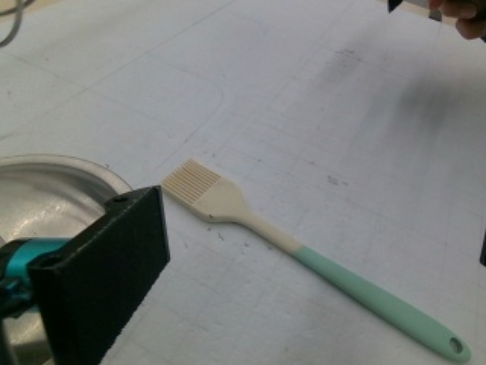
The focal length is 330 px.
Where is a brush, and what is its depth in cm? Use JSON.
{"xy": [193, 186], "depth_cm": 21.2}
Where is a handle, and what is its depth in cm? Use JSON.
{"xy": [418, 324], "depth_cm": 17.7}
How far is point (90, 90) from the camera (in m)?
0.266
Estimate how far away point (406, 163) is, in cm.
27.0
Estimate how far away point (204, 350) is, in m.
0.158
